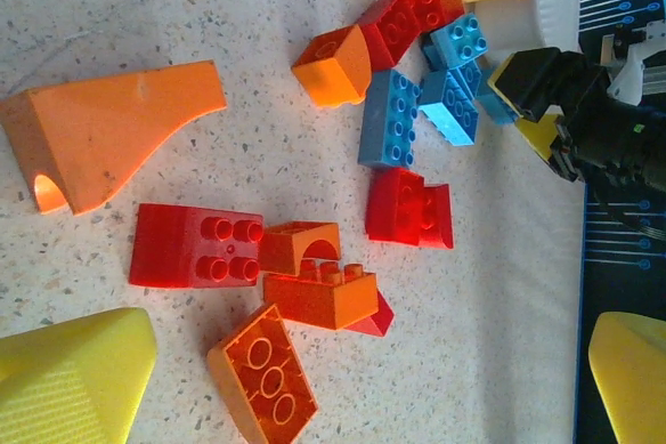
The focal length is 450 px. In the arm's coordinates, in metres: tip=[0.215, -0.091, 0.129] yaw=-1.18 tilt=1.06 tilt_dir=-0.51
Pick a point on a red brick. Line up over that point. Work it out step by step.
Red brick: pixel (195, 244)
Where the gripper would land: (109, 279)
Gap right in the image ~ 0.023 m
Gap up in the image ~ 0.012 m
Image right, in the arm's axes = (cos(yaw), sin(yaw)) = (cos(-1.18), sin(-1.18)) = (0.381, -0.925)
Image up, in the arm's axes = (-sin(yaw), cos(yaw)) = (0.925, 0.381)
Move = gap right * image right + gap up * image up = 0.023 * (0.381, -0.925) + 0.012 * (0.925, 0.381) = (0.020, -0.017) m
Goal = tip + move = (0.215, -0.091) + (0.020, -0.017) = (0.235, -0.108) m
Length of the move = sqrt(0.020**2 + (-0.017)**2) = 0.026 m
Lined up before the move (within 0.02 m)? 0.026 >= 0.02, so no
